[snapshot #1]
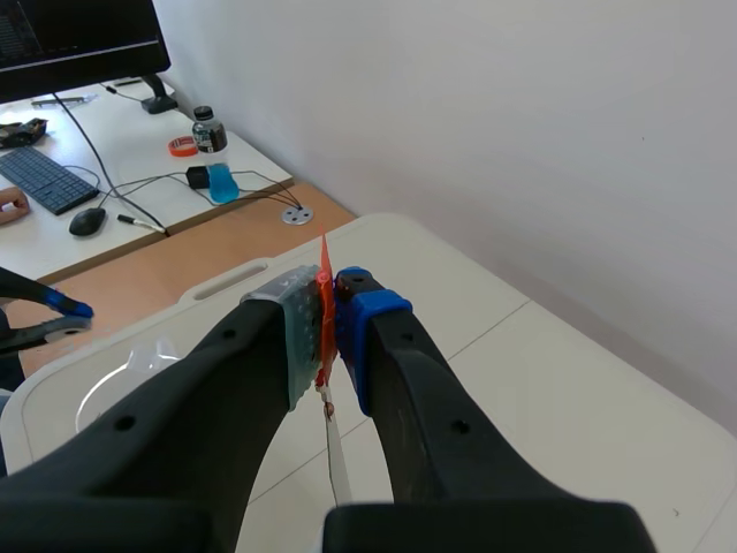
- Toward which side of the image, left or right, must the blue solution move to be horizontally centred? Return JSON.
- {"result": "right"}
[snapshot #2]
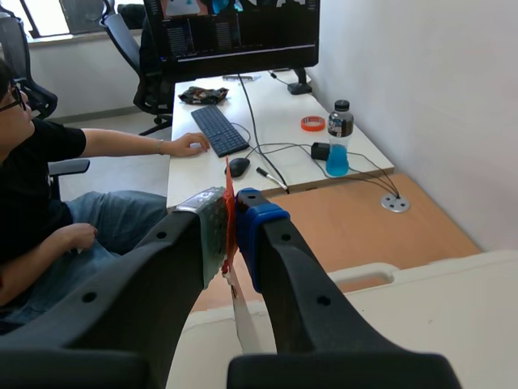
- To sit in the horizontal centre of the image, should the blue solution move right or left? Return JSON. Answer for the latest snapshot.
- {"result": "left"}
